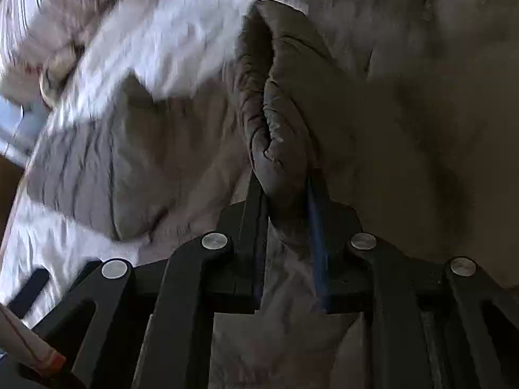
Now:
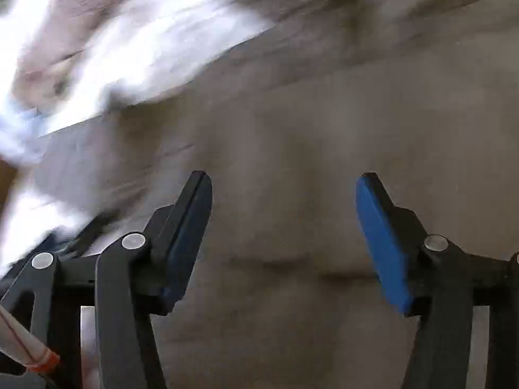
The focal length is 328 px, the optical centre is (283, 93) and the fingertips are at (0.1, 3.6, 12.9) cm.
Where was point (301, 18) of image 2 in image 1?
[358, 1]
